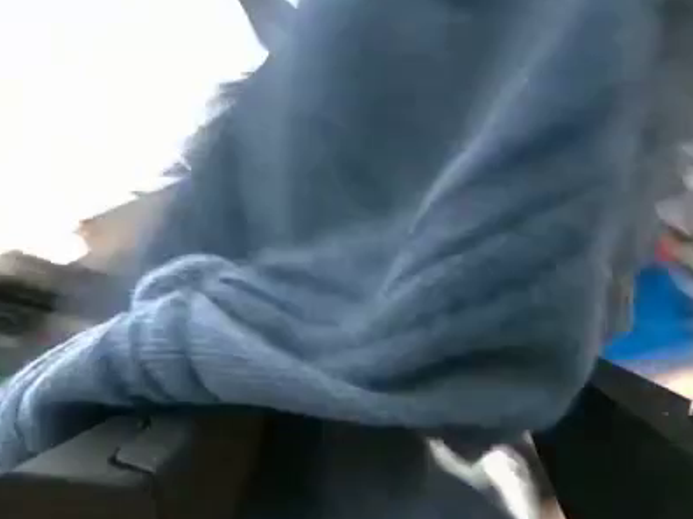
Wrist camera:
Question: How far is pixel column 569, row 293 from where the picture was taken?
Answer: 0.072 meters.

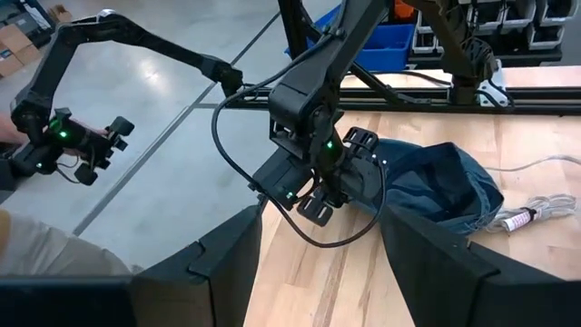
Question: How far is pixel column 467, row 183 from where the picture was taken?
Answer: 0.443 meters.

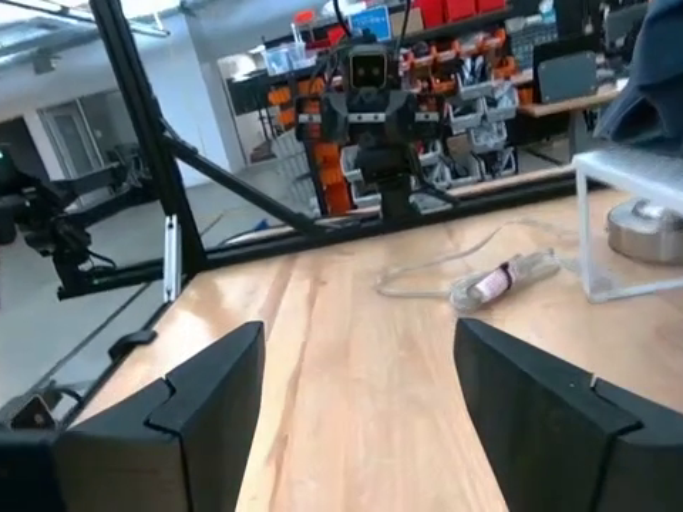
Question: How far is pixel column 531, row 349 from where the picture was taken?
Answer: 0.089 meters.

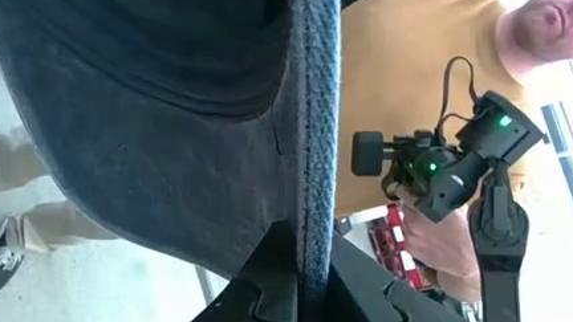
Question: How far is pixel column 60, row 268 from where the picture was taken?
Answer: 1.485 meters.

